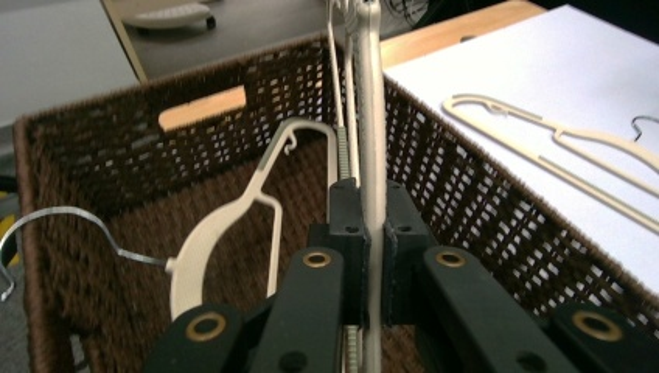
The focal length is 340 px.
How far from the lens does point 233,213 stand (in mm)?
247

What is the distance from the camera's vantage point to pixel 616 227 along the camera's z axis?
34.3 cm

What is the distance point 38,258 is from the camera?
0.173 m

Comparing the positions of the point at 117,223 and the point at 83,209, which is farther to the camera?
the point at 117,223

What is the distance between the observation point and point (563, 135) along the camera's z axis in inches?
16.91

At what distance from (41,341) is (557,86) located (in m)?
0.622

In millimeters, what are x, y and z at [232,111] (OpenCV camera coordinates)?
(-94, -73, 323)

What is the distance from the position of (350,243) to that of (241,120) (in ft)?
0.926

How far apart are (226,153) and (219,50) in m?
1.460

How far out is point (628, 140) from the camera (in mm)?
423

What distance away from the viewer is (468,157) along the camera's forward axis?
23.5 centimetres

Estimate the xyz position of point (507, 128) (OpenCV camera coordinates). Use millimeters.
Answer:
(229, -76, 433)

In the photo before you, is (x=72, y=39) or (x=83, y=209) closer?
(x=83, y=209)

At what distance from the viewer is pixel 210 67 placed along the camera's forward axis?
0.284 meters

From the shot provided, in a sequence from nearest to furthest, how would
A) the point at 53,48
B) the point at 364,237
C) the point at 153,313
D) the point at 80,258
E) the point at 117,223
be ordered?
the point at 364,237 < the point at 80,258 < the point at 153,313 < the point at 117,223 < the point at 53,48

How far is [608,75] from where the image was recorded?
524 millimetres

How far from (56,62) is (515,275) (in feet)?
4.644

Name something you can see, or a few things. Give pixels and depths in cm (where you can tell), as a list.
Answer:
- basket (193, 86): 28.5 cm
- hanger (372, 132)
